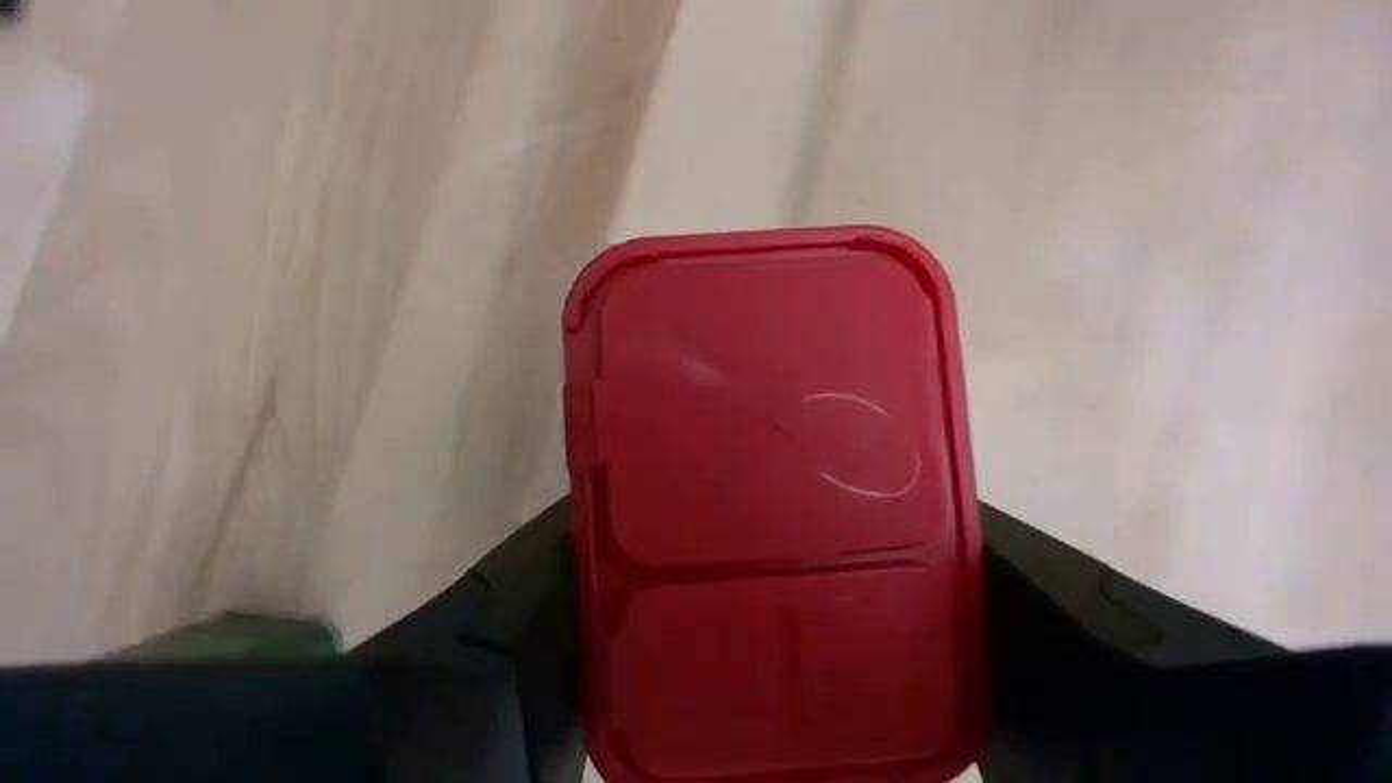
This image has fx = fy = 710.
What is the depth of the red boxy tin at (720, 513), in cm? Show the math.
True size ~ 4.4 cm
Edge pixels: (576, 522), (975, 498)
Size in pixels = sqrt((975 - 576)**2 + (522 - 498)**2) = 400 px
Depth = focal length * true size / size in pixels = 710 * 4.4 / 400 = 7.8 cm
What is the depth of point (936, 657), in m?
0.074
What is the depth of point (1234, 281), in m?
0.183
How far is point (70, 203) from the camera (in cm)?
18.1
